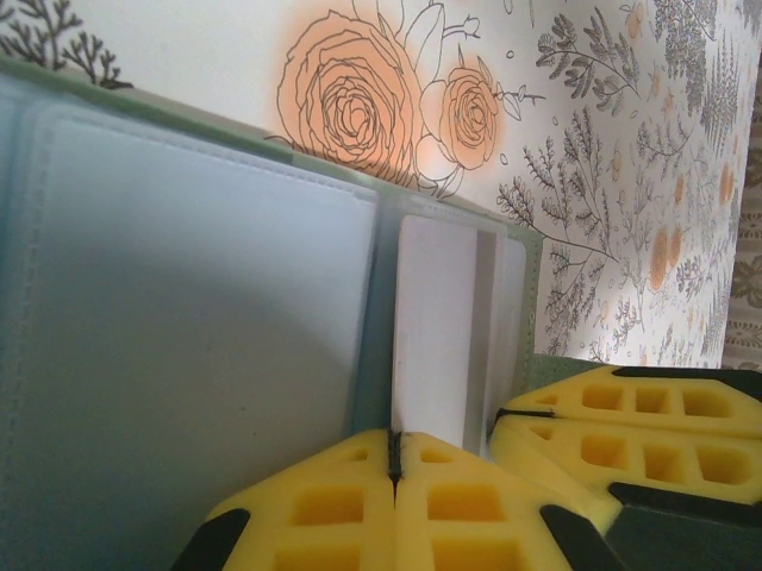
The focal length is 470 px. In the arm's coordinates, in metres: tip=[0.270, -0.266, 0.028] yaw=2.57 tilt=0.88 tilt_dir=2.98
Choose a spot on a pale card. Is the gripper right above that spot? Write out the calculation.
Pale card: pixel (435, 322)
Spot straight below the gripper: (373, 447)
Error right in the picture: about 0.018 m
Error up in the picture: about 0.024 m
Picture right, in the arm's axes = (cos(yaw), sin(yaw)) = (cos(2.57), sin(2.57)) = (-0.841, 0.541)
Picture up, in the arm's axes = (-sin(yaw), cos(yaw)) = (-0.541, -0.841)
Move = error right * picture right + error up * picture up = 0.018 * (-0.841, 0.541) + 0.024 * (-0.541, -0.841) = (-0.028, -0.010) m
New position = tip + move = (0.270, -0.266) + (-0.028, -0.010) = (0.242, -0.276) m
Length of the move = sqrt((-0.028)^2 + (-0.010)^2) = 0.030 m
Lined up (within 0.02 m)? 0.030 >= 0.02, so no
